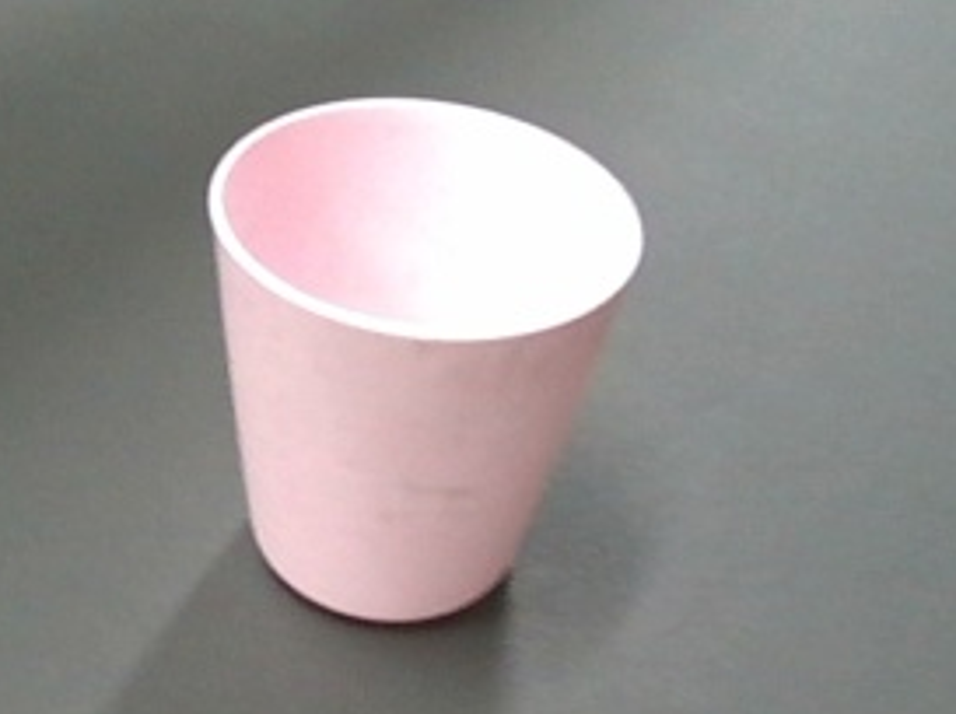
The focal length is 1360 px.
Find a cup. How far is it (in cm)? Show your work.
Pixel: (421, 253)
Opposite edges: (412, 100), (470, 604)
Apparent span = √((470 − 412)² + (604 − 100)²) = 507 px
Real span ≈ 10.0 cm
Depth = focal length × real span / apparent span = 1360 × 10.0 / 507 = 26.8 cm
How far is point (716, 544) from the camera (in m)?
0.303
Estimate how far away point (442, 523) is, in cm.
24.8
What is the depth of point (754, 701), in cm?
27.0
